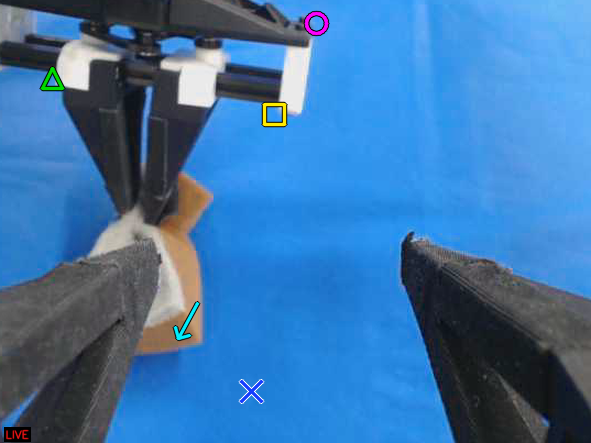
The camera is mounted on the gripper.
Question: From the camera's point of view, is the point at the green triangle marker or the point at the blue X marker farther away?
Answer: The point at the green triangle marker

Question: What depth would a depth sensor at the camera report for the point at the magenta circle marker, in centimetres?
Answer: 47.0 cm

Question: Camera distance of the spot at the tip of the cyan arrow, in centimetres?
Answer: 30.7 cm

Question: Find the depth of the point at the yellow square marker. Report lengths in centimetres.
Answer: 42.7 cm

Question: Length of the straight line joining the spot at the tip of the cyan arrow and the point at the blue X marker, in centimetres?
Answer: 5.1 cm

